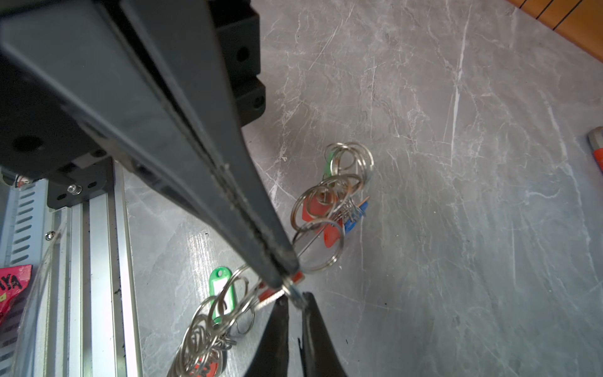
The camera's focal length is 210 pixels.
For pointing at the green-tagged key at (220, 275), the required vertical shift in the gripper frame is down.
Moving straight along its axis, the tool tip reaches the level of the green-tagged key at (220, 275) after 9 cm.
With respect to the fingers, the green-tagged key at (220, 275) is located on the left.
